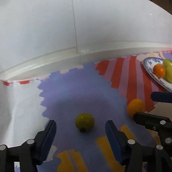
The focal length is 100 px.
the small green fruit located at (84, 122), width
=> 2.8 centimetres
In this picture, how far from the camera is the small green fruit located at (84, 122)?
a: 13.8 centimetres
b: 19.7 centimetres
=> a
